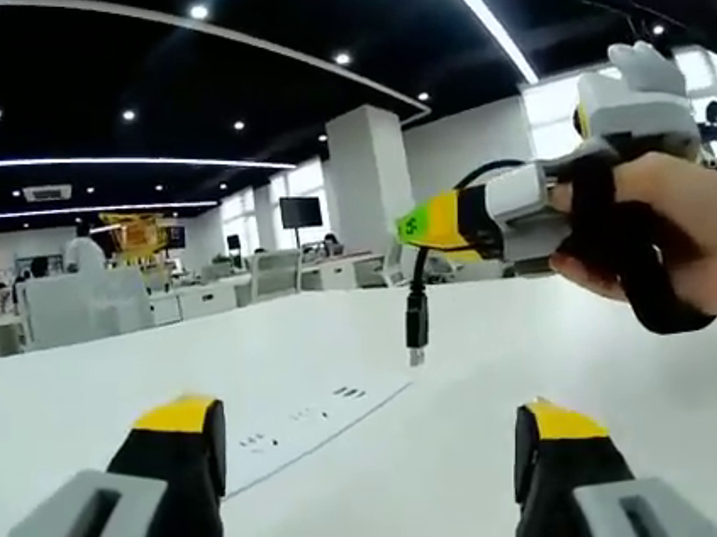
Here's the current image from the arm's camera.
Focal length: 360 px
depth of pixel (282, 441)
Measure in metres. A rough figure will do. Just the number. 0.20
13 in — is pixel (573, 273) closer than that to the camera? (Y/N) Y
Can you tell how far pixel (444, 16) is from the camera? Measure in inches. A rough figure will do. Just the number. 101
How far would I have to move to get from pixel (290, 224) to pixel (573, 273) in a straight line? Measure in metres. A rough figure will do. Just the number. 3.80
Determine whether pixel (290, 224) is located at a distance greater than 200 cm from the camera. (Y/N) Y
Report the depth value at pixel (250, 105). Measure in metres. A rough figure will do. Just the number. 3.81
